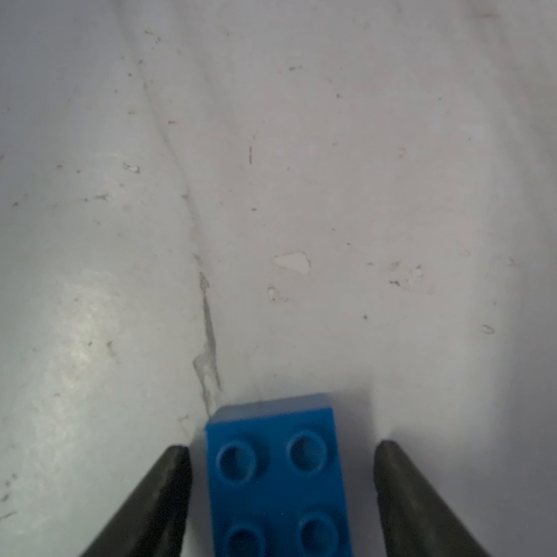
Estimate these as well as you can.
Q: Work out how far the loose blue brick seen at [279, 492] is from the camera's viewpoint.
A: 0.082 metres.
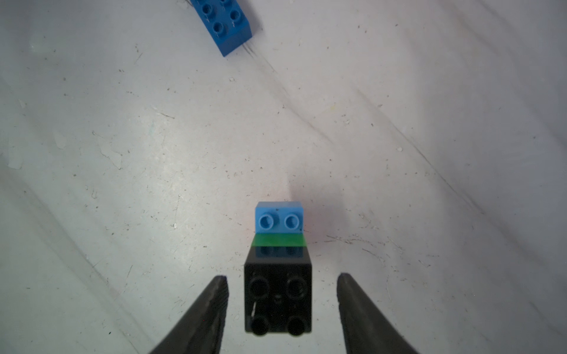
Q: Work out how far the black brick seen at [277, 293] is from the camera's viewpoint.
A: 0.093 metres.
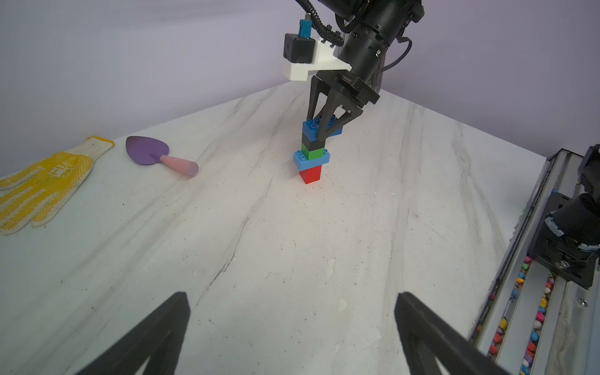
Q: Work out how far the darker top bar seen at [310, 127] is from the camera's viewpoint.
A: 0.361 metres.
